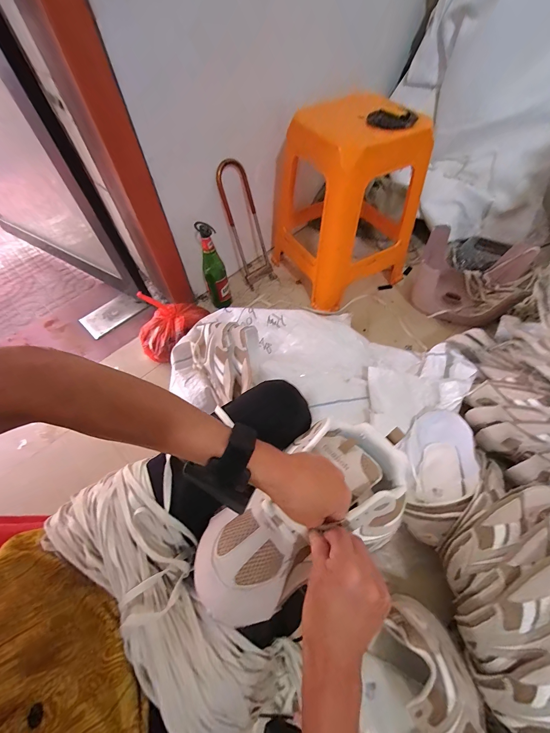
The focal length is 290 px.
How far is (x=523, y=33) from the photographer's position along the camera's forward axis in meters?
0.853

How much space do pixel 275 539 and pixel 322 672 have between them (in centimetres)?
10.4

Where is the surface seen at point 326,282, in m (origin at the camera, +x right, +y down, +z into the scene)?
(0.160, -0.263, 0.911)

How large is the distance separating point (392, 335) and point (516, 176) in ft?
2.450

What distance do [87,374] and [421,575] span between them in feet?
2.371

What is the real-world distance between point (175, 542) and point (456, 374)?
2.465ft

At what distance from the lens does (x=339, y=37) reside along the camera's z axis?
3.089 feet

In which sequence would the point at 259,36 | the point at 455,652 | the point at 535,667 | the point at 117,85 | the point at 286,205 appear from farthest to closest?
the point at 286,205, the point at 259,36, the point at 117,85, the point at 455,652, the point at 535,667

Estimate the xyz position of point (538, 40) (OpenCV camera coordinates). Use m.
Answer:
(0.768, -0.950, 0.851)

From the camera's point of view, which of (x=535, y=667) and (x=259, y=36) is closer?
(x=535, y=667)

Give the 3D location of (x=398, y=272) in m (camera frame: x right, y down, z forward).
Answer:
(0.433, -0.331, 1.024)

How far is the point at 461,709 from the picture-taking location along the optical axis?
1.374ft

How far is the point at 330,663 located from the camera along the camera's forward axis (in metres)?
0.227

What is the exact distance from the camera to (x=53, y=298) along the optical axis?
1045 mm

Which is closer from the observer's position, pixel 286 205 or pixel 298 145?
pixel 298 145

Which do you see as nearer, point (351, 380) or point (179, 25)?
point (179, 25)

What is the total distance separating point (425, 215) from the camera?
1095 millimetres

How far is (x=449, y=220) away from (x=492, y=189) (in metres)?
0.165

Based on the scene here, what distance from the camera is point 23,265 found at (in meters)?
1.052

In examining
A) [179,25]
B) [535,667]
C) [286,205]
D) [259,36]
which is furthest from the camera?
[286,205]

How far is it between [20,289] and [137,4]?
1.003 m

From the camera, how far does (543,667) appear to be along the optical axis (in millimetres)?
377

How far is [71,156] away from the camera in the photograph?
2.072ft
